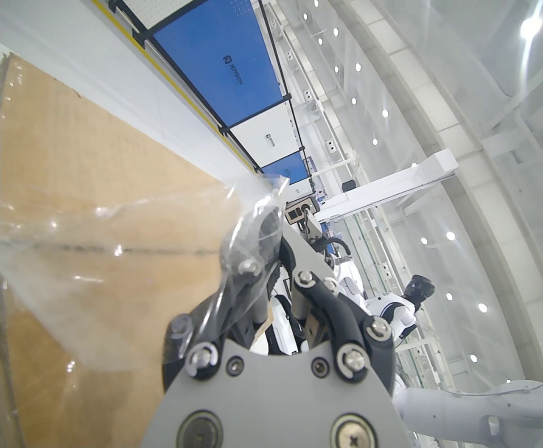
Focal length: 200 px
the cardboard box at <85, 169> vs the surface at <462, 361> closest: The cardboard box at <85, 169>
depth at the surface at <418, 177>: 17.3 feet
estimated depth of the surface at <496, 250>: 13.3 feet
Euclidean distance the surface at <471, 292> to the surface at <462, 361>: 8.1 feet
